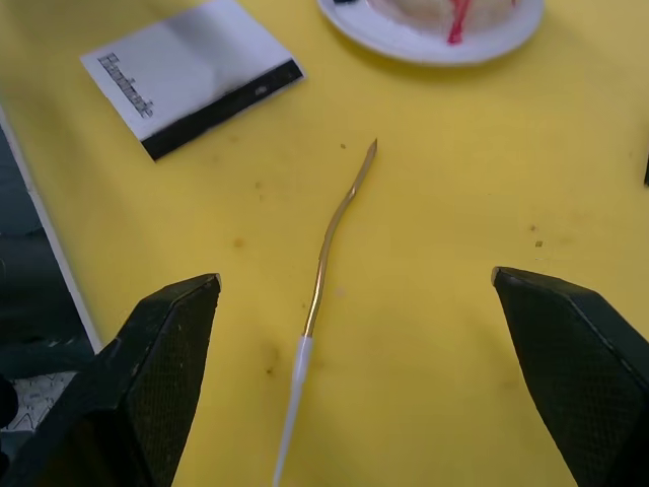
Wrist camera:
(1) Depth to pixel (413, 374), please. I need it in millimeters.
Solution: It's about 138 millimeters away.
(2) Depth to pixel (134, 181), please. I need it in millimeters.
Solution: It's about 169 millimeters away.
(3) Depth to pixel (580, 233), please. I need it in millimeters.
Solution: It's about 164 millimeters away.
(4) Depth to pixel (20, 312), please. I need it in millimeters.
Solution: It's about 338 millimeters away.
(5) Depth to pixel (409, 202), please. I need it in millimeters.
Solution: It's about 167 millimeters away.
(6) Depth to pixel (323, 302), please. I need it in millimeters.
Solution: It's about 148 millimeters away.
